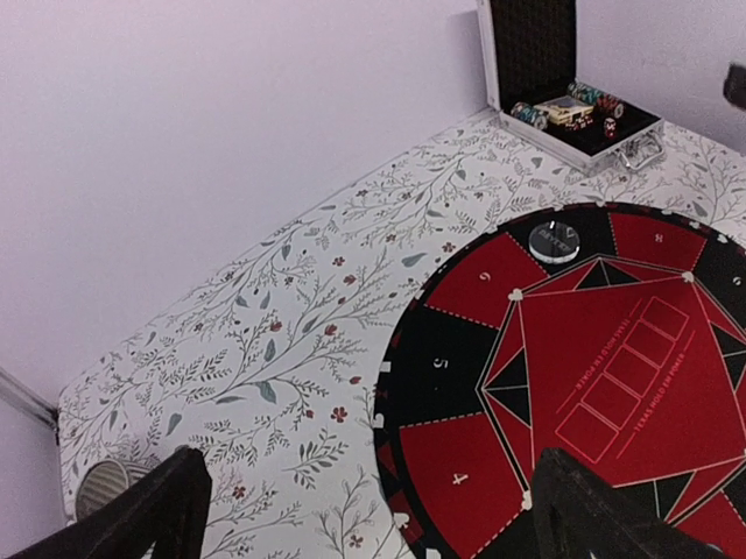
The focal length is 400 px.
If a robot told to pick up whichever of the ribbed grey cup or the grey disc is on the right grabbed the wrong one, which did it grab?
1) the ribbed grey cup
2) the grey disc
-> 1
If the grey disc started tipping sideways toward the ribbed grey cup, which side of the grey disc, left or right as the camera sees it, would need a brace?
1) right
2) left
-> 2
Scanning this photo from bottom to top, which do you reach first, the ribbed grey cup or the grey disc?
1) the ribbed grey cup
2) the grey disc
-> 1
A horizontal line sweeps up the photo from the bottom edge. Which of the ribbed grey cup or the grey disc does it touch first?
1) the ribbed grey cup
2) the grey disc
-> 1
